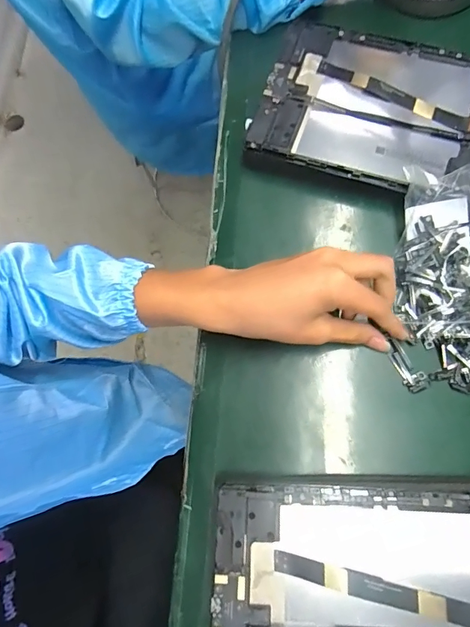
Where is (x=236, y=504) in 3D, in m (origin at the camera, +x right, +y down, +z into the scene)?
(0.002, 0.133, 0.283)

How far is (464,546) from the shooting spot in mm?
334

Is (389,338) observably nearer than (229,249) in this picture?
Yes

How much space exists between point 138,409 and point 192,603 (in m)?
0.175

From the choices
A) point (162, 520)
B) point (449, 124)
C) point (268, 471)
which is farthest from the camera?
point (162, 520)

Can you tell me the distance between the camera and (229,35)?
1.363 feet

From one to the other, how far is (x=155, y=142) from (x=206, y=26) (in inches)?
14.79

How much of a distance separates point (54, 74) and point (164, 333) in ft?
3.224

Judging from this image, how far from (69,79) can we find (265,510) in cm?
154.2

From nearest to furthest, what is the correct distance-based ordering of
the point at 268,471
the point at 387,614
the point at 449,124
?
the point at 387,614, the point at 268,471, the point at 449,124

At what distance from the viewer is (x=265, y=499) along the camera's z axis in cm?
28.3

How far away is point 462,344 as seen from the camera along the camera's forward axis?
0.310 m

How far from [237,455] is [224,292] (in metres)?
0.130

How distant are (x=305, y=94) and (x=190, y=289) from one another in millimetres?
215

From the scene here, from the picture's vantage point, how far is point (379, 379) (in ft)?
1.457

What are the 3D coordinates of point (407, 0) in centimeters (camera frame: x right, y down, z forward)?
(17.3, -31.2, 39.4)

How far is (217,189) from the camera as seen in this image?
1.261ft

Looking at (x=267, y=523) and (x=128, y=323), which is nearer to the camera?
(x=267, y=523)

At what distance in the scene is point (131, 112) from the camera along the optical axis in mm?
681

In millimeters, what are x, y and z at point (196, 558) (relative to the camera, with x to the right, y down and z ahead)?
(-28, 183, 305)

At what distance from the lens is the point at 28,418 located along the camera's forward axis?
25.5 cm

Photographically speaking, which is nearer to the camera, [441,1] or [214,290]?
[214,290]

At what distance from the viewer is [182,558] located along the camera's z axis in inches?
12.03
